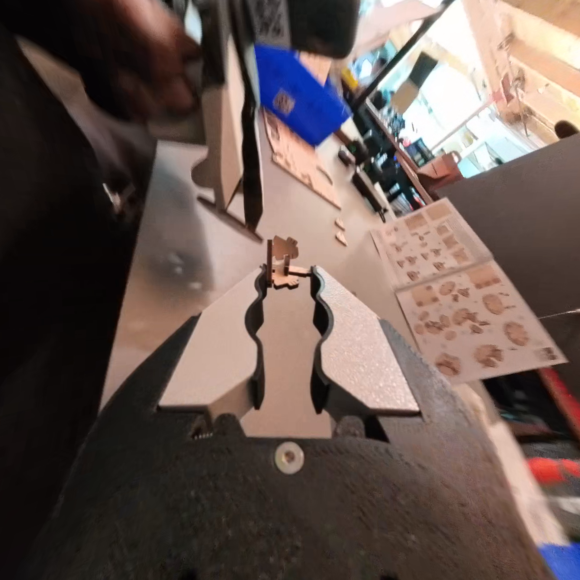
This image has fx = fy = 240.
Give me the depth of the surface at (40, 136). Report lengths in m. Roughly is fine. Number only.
0.14
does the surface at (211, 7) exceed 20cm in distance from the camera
no
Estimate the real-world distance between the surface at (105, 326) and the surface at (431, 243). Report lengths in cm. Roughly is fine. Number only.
54
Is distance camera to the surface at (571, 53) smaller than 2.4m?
no
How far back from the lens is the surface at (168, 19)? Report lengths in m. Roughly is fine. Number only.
0.15
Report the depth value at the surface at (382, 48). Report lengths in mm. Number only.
4377
